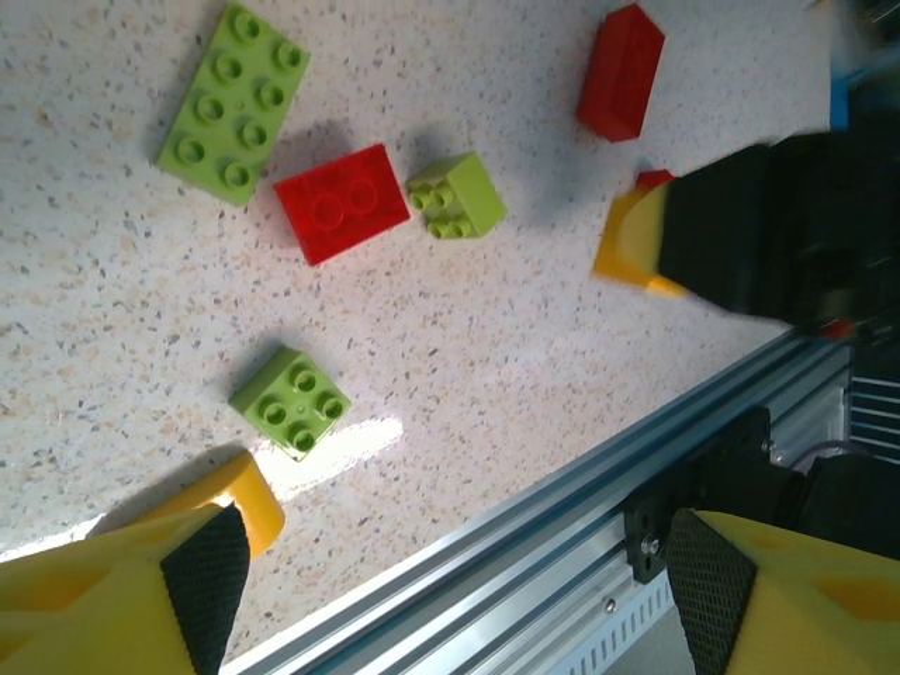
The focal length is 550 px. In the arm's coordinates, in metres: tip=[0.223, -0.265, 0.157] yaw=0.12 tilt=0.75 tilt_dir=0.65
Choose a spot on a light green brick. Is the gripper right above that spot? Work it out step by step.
Light green brick: at (291, 401)
Going straight down, the gripper lands at: (217, 391)
Error right in the picture: about 0.022 m
Error up in the picture: about -0.004 m
Picture right, in the arm's axes = (cos(yaw), sin(yaw)) = (cos(0.12), sin(0.12)) = (0.993, 0.120)
Picture up, in the arm's axes = (-sin(yaw), cos(yaw)) = (-0.120, 0.993)
Move = error right * picture right + error up * picture up = 0.022 * (0.993, 0.120) + (-0.004) * (-0.120, 0.993) = (0.022, -0.001) m
Goal = tip + move = (0.223, -0.265) + (0.022, -0.001) = (0.245, -0.266) m
Length of the move = sqrt(0.022^2 + (-0.001)^2) = 0.022 m
Lined up (within 0.02 m)? 0.022 >= 0.02, so no
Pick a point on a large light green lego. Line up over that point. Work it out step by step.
Large light green lego: at (220, 141)
Going straight down, the gripper lands at: (217, 391)
Error right in the picture: about 0.002 m
Error up in the picture: about 0.089 m
Picture right, in the arm's axes = (cos(yaw), sin(yaw)) = (cos(0.12), sin(0.12)) = (0.993, 0.120)
Picture up, in the arm's axes = (-sin(yaw), cos(yaw)) = (-0.120, 0.993)
Move = error right * picture right + error up * picture up = 0.002 * (0.993, 0.120) + 0.089 * (-0.120, 0.993) = (-0.009, 0.089) m
Goal = tip + move = (0.223, -0.265) + (-0.009, 0.089) = (0.214, -0.176) m
Length of the move = sqrt((-0.009)^2 + 0.089^2) = 0.089 m
Lined up already (within 0.02 m)? 0.089 >= 0.02, so no
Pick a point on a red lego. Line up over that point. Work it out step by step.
Red lego: at (348, 200)
Going straight down, the gripper lands at: (217, 391)
Error right in the picture: about 0.045 m
Error up in the picture: about 0.071 m
Picture right, in the arm's axes = (cos(yaw), sin(yaw)) = (cos(0.12), sin(0.12)) = (0.993, 0.120)
Picture up, in the arm's axes = (-sin(yaw), cos(yaw)) = (-0.120, 0.993)
Move = error right * picture right + error up * picture up = 0.045 * (0.993, 0.120) + 0.071 * (-0.120, 0.993) = (0.036, 0.076) m
Goal = tip + move = (0.223, -0.265) + (0.036, 0.076) = (0.259, -0.189) m
Length of the move = sqrt(0.036^2 + 0.076^2) = 0.084 m
Lined up already (within 0.02 m)? 0.084 >= 0.02, so no
